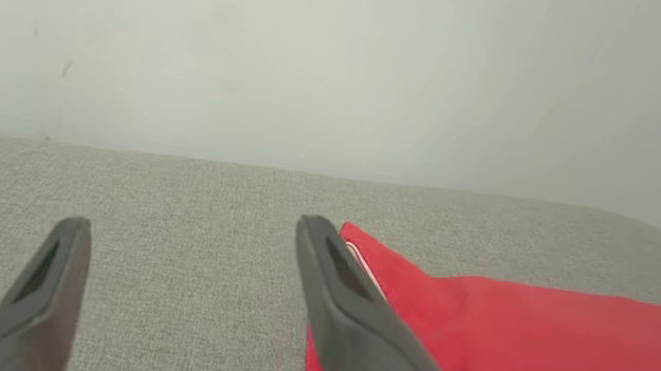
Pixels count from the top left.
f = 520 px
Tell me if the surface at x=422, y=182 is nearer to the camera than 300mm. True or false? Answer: False.
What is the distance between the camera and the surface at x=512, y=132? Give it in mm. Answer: About 577mm.
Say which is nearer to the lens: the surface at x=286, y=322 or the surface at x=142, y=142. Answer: The surface at x=286, y=322 is the nearer one.
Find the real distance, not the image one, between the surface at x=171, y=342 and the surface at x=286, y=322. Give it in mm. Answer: About 58mm.
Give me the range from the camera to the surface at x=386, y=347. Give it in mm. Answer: Approximately 80mm.
